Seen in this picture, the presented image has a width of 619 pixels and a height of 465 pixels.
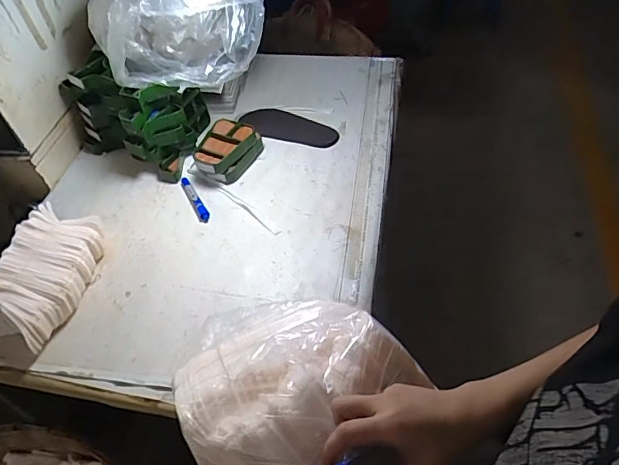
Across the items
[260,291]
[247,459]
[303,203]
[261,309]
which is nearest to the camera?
[247,459]

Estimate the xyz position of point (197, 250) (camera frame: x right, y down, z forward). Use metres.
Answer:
(-0.218, 0.036, 0.904)

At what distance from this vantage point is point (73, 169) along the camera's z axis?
1.084 metres

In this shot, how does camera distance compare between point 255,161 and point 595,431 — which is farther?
point 255,161

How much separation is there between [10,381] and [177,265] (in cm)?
32.7

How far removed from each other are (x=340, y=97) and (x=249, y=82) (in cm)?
29.6

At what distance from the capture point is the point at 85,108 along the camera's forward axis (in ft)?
3.473

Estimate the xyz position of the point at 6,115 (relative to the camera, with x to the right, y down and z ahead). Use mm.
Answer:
(-598, -230, 912)

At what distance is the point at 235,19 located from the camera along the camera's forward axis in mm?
885

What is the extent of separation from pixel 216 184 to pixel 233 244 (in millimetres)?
170

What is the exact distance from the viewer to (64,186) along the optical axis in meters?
1.061

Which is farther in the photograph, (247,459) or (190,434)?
(190,434)

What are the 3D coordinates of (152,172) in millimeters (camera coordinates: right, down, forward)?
(-364, -138, 1071)

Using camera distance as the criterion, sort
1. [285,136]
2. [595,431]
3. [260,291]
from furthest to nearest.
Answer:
1. [285,136]
2. [260,291]
3. [595,431]

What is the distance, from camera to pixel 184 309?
2.679 ft

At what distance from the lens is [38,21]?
99.0cm

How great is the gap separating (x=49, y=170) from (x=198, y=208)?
358mm

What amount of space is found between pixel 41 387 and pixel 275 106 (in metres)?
0.791

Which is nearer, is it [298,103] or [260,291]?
[260,291]

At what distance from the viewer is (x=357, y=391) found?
47.3 centimetres

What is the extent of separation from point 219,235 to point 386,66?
0.654 metres

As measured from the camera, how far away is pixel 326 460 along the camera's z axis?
420mm

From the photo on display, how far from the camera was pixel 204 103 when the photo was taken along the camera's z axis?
3.750 feet
